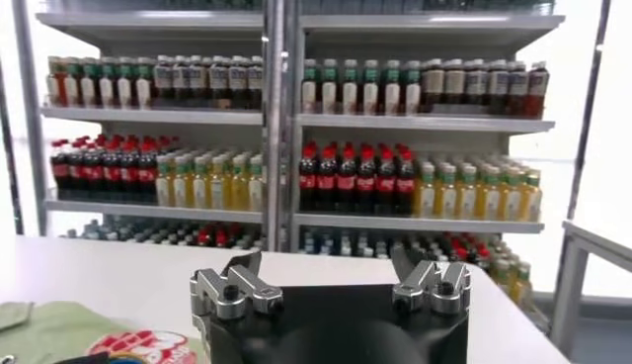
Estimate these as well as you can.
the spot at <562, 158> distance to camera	5 feet
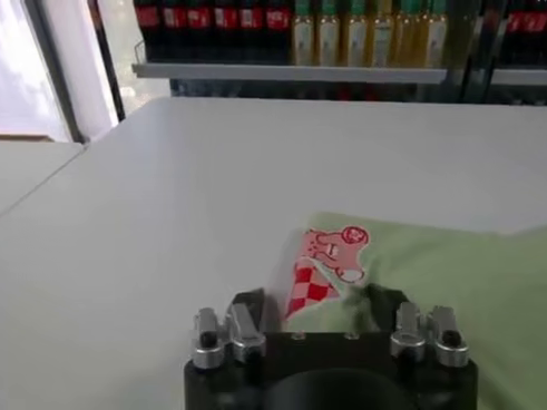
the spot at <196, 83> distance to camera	4 feet
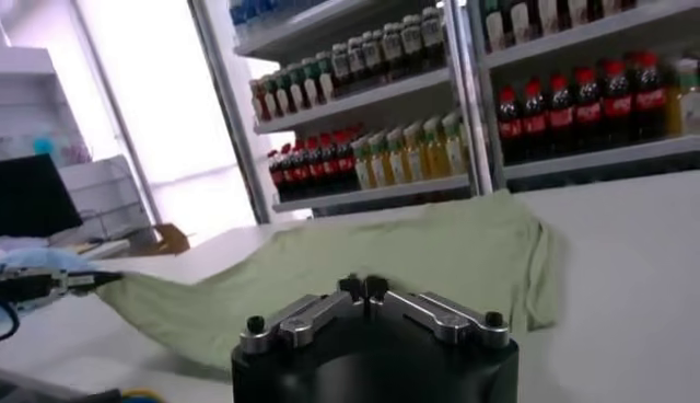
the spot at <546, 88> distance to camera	4 feet
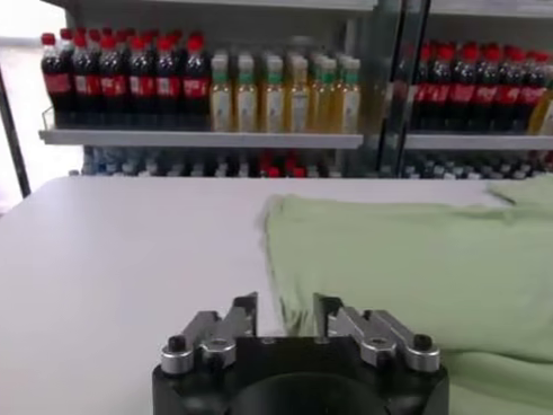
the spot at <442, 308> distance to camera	1 foot
